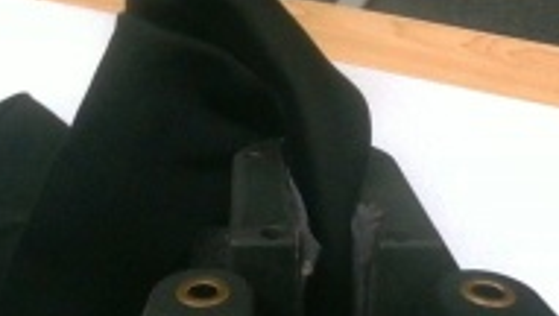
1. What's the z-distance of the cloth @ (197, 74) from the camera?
13.5 centimeters
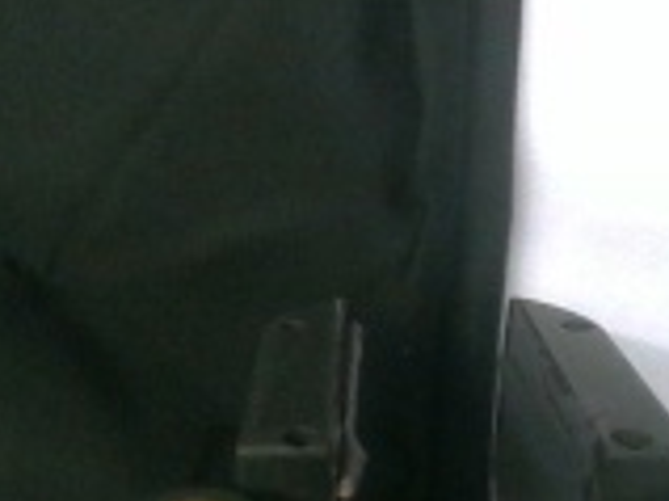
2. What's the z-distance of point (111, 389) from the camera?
15.1 centimeters
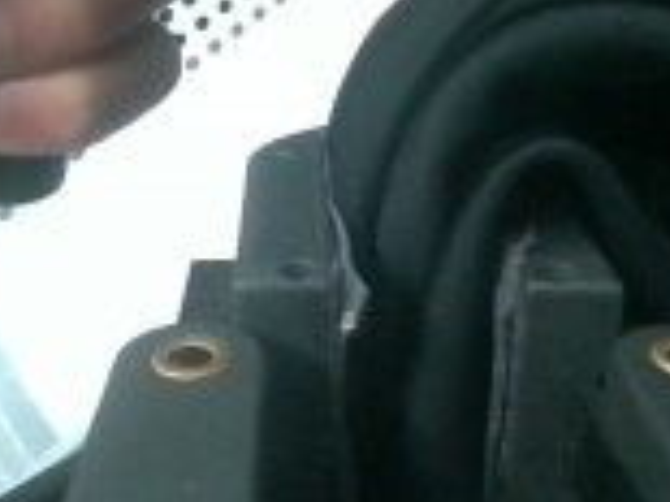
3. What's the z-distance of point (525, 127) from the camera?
9.1 centimeters
